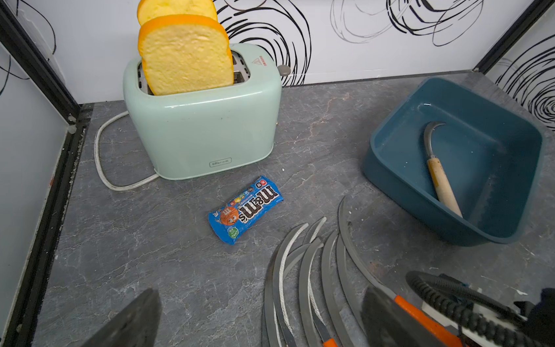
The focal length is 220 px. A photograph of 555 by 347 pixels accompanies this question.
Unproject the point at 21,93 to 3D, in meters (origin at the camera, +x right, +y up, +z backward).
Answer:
(-0.461, 0.135, -0.359)

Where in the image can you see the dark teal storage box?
(479, 149)

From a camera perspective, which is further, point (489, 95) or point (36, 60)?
point (489, 95)

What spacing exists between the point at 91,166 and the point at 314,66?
1.825ft

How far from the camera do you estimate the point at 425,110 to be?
581mm

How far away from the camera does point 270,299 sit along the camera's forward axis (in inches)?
12.29

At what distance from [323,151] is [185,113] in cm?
29.6

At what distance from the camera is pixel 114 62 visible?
0.45 m

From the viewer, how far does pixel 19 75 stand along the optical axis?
1.184 feet

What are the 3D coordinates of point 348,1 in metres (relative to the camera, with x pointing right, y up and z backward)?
(0.158, 0.362, -0.505)

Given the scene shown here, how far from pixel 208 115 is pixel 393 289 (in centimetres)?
36.2

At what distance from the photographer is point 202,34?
23.3 centimetres

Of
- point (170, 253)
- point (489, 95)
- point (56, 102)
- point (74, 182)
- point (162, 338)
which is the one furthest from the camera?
point (489, 95)

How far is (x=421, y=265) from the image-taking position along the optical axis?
1.240ft

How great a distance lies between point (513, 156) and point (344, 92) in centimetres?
37.6

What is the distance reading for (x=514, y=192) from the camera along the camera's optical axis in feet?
1.40

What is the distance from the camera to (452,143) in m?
0.54

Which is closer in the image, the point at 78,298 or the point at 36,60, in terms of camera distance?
the point at 78,298
